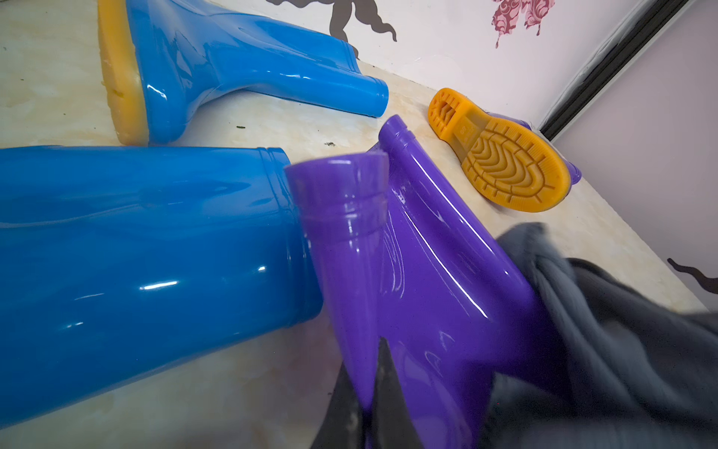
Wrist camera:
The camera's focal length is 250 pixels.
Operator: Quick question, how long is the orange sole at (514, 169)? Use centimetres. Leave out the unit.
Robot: 22.4
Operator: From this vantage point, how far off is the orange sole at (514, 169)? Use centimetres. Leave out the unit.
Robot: 29.2
